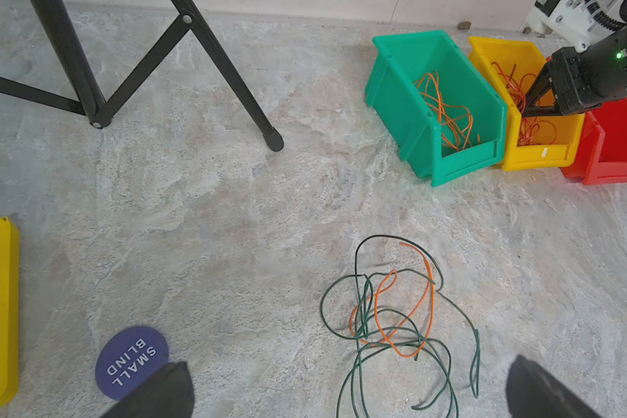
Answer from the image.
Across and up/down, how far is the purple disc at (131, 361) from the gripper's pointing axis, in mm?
164 mm left / 140 mm down
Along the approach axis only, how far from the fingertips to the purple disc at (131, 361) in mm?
107 mm
